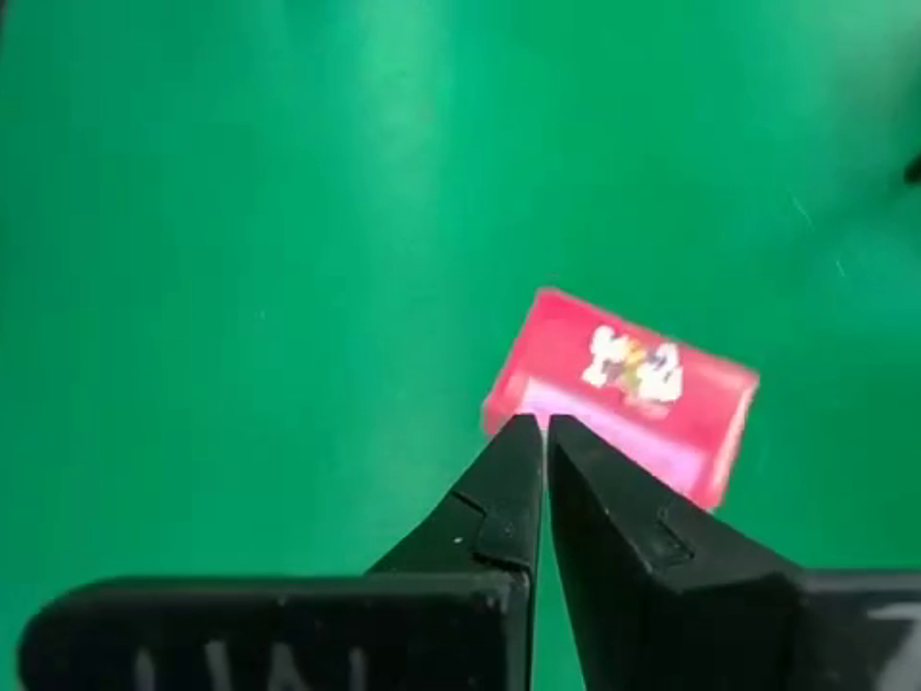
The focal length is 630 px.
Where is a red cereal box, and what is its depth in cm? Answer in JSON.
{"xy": [655, 392], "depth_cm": 17.8}
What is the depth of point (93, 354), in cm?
30.9
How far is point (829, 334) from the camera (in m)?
0.31
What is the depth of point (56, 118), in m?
0.35
